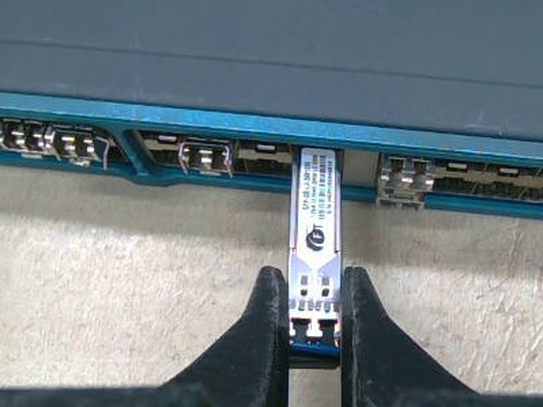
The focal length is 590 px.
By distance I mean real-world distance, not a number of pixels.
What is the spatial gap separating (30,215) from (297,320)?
104 millimetres

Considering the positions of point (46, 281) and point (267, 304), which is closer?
point (267, 304)

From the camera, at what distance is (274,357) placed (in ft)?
0.301

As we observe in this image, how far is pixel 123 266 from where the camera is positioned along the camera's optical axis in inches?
7.29

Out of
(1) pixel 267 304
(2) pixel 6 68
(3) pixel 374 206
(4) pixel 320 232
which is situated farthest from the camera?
(3) pixel 374 206

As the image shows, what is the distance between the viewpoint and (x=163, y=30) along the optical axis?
0.167 metres

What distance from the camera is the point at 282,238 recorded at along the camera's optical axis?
184 millimetres

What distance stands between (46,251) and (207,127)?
0.237 feet

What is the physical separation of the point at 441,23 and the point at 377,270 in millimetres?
74

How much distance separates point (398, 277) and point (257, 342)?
0.090 meters

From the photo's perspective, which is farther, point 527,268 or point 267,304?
point 527,268

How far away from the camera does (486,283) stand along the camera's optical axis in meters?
0.173

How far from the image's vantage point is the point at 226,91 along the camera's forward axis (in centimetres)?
15.8

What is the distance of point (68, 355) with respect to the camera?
0.577 ft

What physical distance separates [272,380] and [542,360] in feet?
0.371

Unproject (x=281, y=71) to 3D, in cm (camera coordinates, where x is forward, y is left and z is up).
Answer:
(15.9, -0.3, 3.5)

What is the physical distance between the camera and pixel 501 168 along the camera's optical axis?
15.8cm

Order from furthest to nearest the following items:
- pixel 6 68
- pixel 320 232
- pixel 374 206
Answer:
1. pixel 374 206
2. pixel 6 68
3. pixel 320 232

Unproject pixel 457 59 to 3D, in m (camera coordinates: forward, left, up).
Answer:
(0.156, -0.050, 0.039)

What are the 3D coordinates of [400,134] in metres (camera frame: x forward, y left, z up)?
(0.149, -0.033, 0.018)

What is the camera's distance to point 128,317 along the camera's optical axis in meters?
0.179

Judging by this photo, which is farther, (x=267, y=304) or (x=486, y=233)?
(x=486, y=233)

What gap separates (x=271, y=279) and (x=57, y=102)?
2.98 inches
